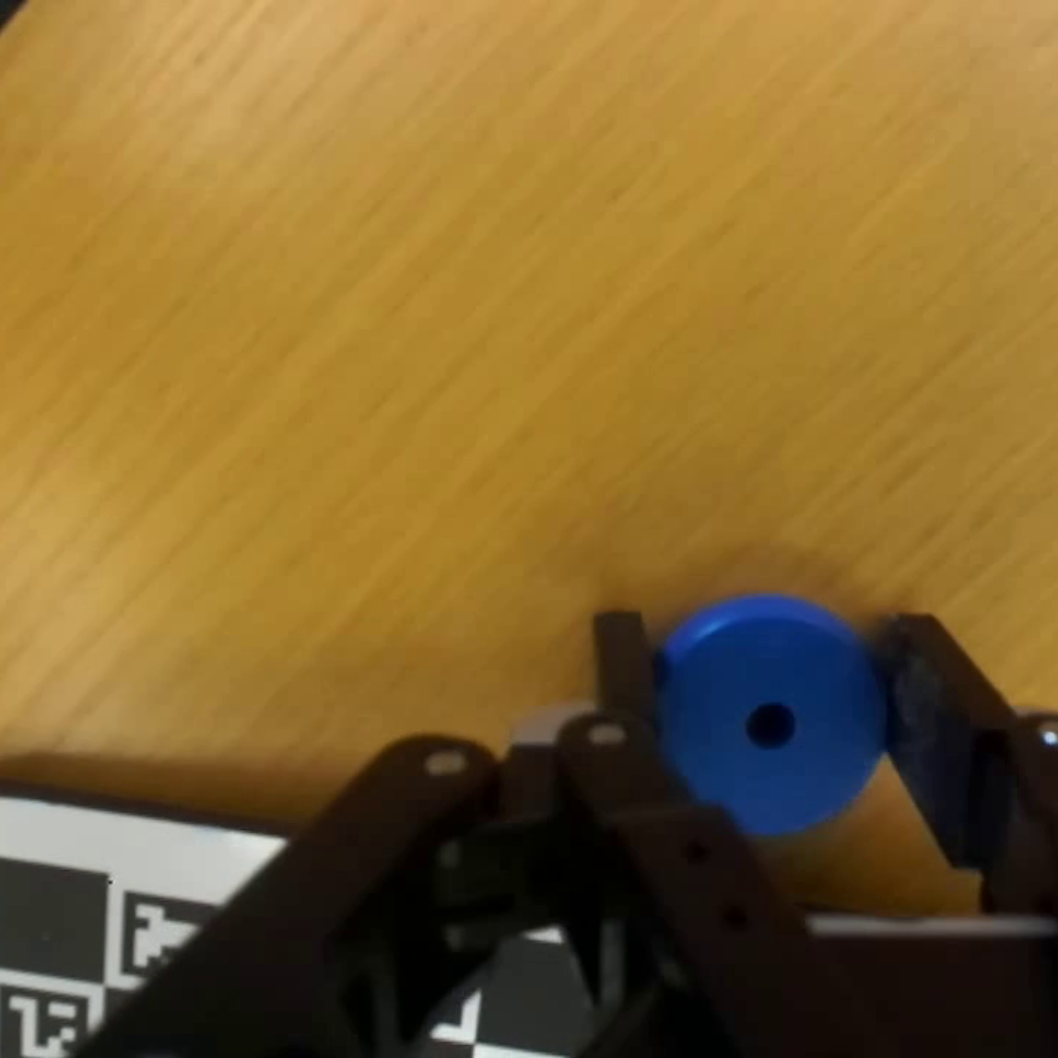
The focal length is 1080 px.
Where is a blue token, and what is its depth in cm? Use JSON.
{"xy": [769, 710], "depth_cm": 16.6}
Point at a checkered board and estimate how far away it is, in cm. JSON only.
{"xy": [77, 883], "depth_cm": 17.0}
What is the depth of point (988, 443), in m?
0.164
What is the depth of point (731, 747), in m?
0.164
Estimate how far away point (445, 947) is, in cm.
11.7
